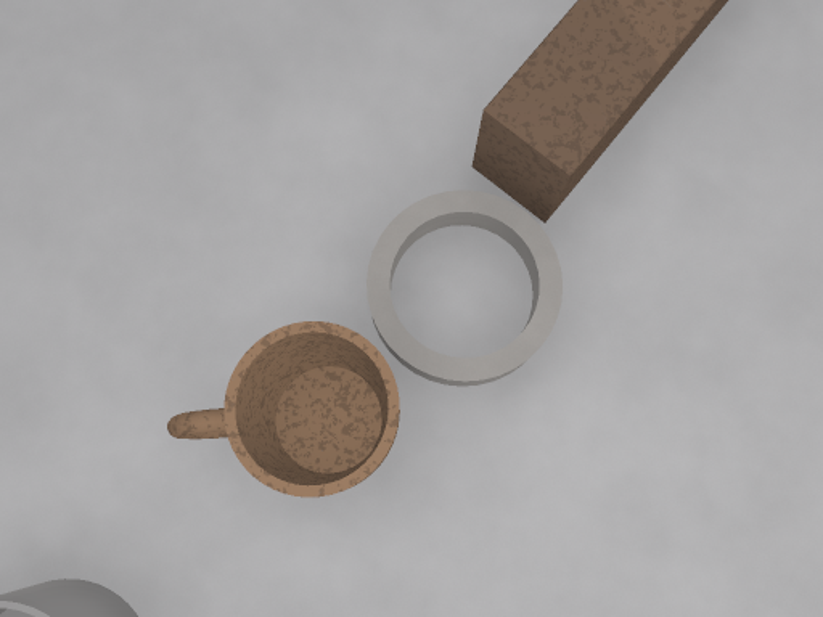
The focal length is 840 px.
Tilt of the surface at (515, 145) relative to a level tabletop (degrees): 89
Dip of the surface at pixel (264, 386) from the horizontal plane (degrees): 86
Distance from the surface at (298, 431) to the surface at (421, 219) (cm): 12.6
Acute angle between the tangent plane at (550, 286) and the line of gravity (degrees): 90
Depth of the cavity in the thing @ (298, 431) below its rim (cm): 7.6
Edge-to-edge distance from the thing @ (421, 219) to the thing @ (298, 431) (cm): 1.2
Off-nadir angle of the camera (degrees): 11
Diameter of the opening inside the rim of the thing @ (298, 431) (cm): 6.5
